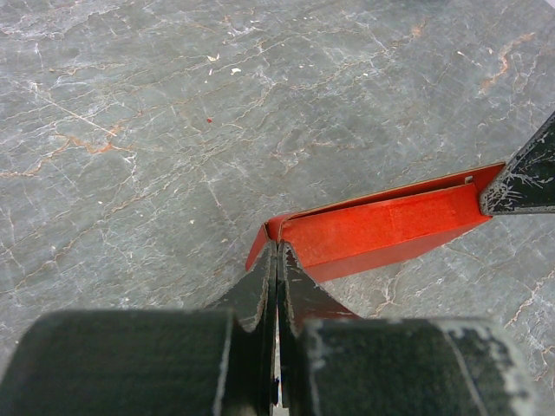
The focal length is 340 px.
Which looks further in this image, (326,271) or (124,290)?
(124,290)

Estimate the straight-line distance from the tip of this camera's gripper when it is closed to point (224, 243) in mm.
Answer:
92

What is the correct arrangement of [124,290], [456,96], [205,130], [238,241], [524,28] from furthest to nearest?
[524,28], [456,96], [205,130], [238,241], [124,290]

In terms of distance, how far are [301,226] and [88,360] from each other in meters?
0.133

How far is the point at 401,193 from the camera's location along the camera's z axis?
0.600 ft

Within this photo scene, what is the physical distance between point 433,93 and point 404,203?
0.226m

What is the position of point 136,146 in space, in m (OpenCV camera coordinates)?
(-0.110, -0.047, 0.255)

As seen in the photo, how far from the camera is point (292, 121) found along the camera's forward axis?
295mm

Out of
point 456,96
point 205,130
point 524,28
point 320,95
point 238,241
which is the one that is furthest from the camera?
point 524,28

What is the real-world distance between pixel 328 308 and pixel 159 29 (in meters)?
0.328

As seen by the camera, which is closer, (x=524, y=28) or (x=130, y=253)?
(x=130, y=253)

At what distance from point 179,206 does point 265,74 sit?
155 mm

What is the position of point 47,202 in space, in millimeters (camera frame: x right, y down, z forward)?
(-156, -4, 223)

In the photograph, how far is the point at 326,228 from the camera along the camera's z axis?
16.4cm

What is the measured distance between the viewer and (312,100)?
0.310 m

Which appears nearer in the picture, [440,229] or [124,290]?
[440,229]

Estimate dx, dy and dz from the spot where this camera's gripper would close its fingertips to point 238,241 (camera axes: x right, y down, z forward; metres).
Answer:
(-0.028, 0.003, 0.087)

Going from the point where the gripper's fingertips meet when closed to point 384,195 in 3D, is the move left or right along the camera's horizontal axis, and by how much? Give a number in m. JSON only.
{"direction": "right", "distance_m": 0.056}

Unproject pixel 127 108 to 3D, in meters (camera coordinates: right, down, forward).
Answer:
(-0.123, -0.080, 0.269)

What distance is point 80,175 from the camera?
23.6cm

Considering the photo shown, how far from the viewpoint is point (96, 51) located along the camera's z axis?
28.9 cm

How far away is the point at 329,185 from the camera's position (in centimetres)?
27.2

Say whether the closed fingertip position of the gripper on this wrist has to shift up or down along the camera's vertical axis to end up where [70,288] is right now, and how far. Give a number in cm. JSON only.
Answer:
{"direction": "down", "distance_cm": 2.8}

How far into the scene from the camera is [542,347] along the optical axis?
24.2 centimetres

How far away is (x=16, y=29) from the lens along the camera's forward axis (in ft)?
0.929

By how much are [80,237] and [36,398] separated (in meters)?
0.218

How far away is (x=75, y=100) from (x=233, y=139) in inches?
4.96
